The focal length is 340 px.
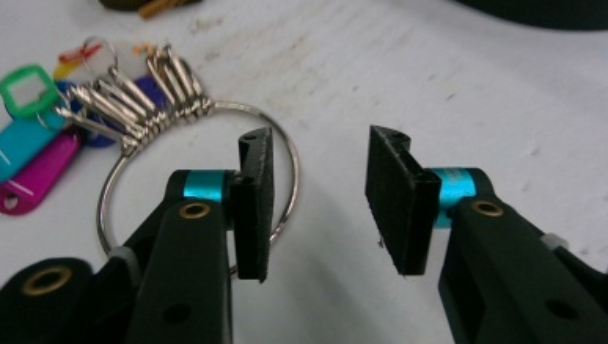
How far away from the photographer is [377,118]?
15.9 cm

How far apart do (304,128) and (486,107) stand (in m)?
0.083

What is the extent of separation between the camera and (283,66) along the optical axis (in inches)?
7.15

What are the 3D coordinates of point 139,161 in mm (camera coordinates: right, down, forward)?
(-77, -5, 156)

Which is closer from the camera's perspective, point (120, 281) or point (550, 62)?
point (120, 281)

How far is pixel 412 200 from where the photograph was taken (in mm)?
81

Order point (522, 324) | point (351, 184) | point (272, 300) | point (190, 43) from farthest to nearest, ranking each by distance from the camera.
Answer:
point (190, 43)
point (351, 184)
point (272, 300)
point (522, 324)

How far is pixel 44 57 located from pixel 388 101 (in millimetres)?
207

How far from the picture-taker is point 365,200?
0.450 ft

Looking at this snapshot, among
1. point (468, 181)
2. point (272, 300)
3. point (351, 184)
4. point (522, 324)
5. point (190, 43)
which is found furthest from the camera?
point (190, 43)

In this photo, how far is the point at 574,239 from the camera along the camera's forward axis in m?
0.124

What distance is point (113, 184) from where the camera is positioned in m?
0.150

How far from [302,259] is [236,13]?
161mm

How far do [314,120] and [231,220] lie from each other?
8.8 cm

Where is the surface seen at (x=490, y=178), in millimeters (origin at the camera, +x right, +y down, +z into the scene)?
(75, 3, 139)

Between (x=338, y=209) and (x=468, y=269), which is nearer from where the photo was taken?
(x=468, y=269)

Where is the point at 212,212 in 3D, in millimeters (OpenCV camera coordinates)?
(-20, 9, 74)

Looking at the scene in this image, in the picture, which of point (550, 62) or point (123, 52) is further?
point (123, 52)

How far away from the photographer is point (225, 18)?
0.684 feet

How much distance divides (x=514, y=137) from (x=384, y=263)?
0.081 meters

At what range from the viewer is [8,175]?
14.1 cm

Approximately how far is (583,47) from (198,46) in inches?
7.91

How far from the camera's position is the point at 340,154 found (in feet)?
0.491
